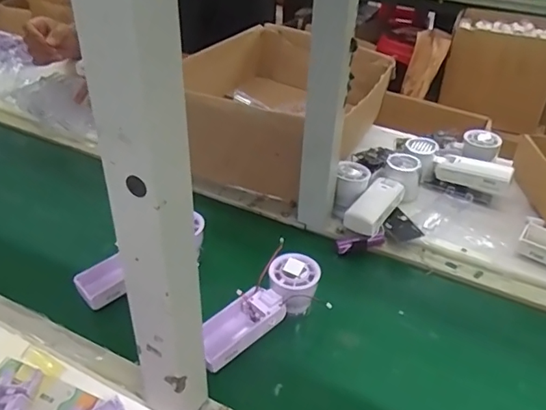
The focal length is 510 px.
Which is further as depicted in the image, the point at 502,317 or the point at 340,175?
the point at 340,175

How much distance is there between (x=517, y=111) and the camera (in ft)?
6.106

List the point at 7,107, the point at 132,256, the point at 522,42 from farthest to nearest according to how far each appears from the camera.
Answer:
the point at 522,42 → the point at 7,107 → the point at 132,256

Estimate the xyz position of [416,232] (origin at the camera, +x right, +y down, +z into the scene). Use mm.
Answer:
(194, 36, 694)

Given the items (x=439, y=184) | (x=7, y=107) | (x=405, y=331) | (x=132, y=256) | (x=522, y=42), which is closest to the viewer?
(x=132, y=256)

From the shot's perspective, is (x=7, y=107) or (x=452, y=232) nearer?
(x=452, y=232)

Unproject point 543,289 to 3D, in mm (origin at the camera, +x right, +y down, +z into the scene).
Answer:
(340, 106, 644)

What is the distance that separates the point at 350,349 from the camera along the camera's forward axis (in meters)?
0.573

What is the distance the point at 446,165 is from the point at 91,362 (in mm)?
570

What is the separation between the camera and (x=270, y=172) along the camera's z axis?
30.82 inches

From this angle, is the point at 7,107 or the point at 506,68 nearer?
the point at 7,107

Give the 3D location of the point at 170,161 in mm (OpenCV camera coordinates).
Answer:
(-66, -28, 329)

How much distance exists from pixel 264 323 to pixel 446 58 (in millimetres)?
1591

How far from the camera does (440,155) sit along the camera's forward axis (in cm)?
80.4

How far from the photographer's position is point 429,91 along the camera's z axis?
1.924 m

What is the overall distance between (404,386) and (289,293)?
154mm

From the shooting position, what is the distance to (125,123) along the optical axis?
11.89 inches

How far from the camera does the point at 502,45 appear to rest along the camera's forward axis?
180.1 centimetres

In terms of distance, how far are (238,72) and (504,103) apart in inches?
49.37

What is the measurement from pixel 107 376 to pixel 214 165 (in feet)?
1.129

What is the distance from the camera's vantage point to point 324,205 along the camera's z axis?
712 millimetres

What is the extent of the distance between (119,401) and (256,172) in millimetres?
401

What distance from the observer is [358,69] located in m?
0.928
